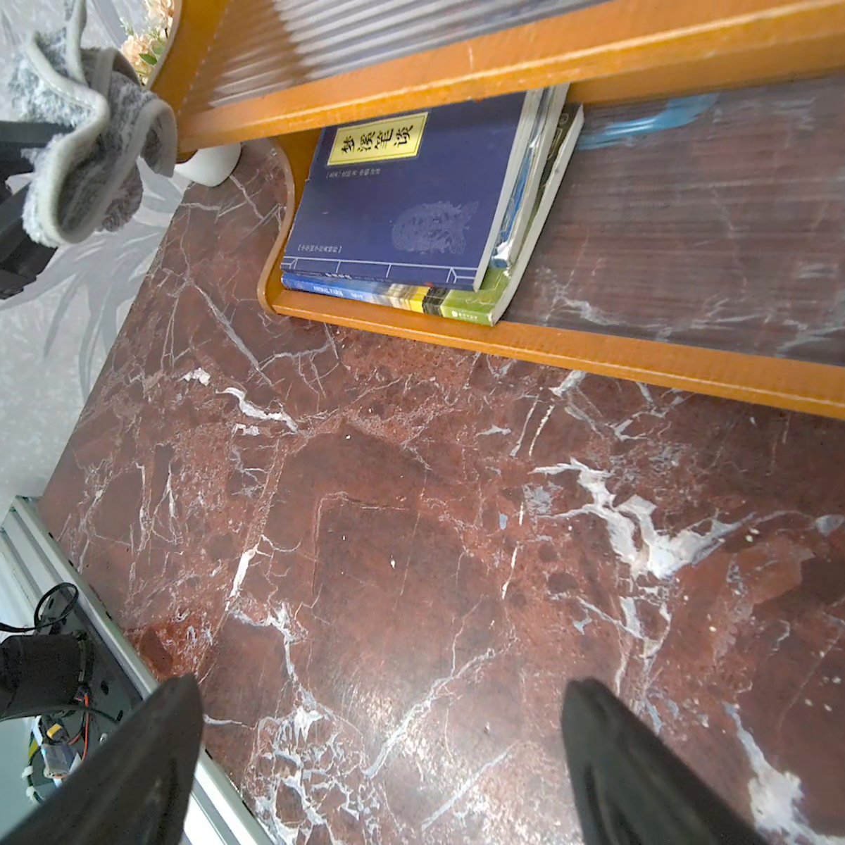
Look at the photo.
### Say whether the arm needs to shift left or right to align with the fluffy grey cloth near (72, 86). Reply in plain English.
Left!

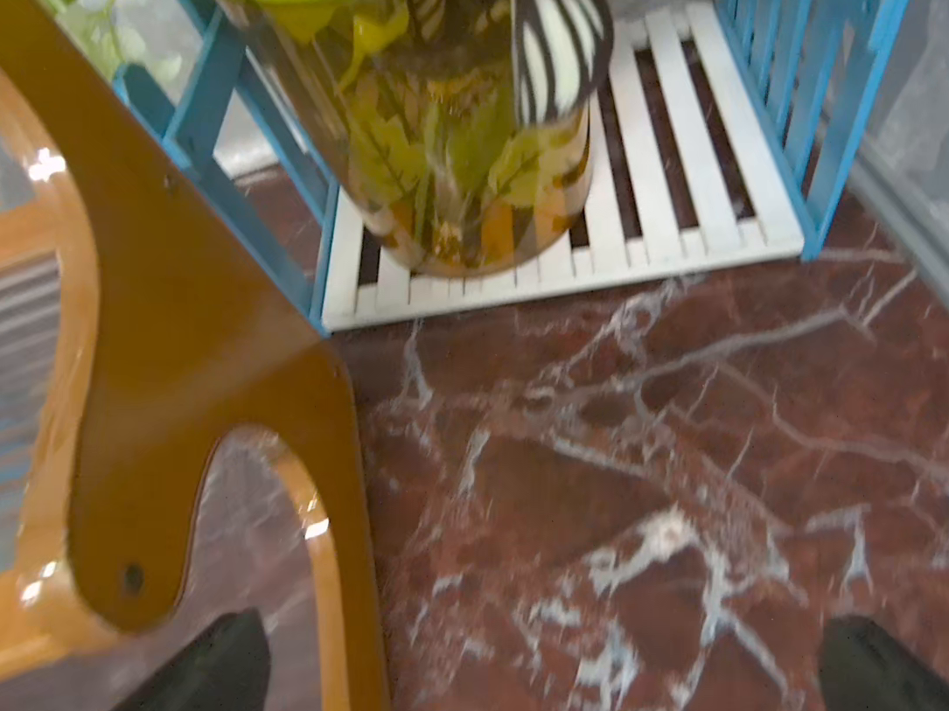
### Say whether the arm needs to shift left or right to align with the flower pot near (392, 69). Reply in plain English.
Left!

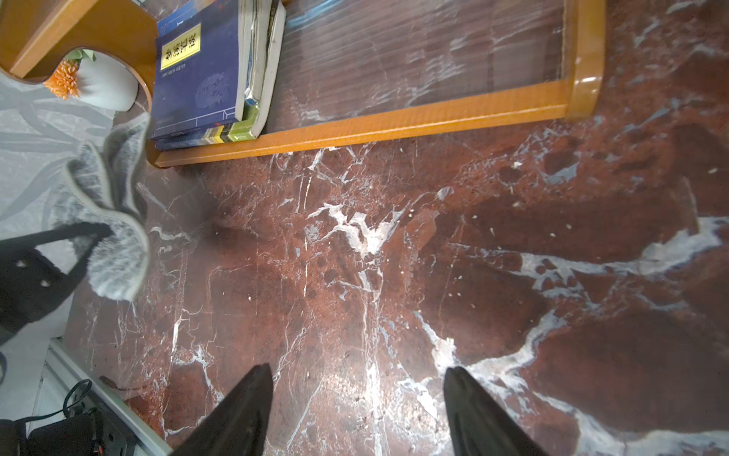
### Say whether the arm needs to shift left or right to align with the fluffy grey cloth near (95, 192). Reply in plain English.
Left!

